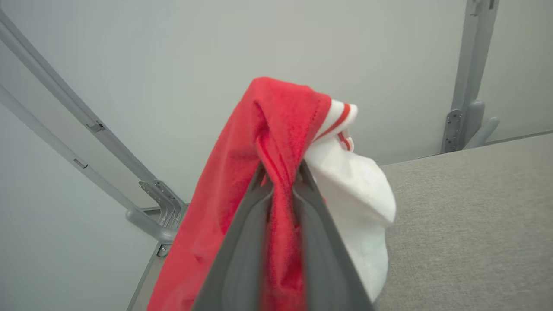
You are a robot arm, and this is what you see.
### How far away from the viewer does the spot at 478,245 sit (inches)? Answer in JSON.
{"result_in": 8.0}

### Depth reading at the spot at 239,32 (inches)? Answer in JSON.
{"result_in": 18.3}

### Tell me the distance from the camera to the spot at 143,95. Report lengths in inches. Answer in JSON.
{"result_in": 22.9}

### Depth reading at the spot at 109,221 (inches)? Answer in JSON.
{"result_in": 23.4}

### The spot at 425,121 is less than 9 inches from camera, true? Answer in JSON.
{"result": false}

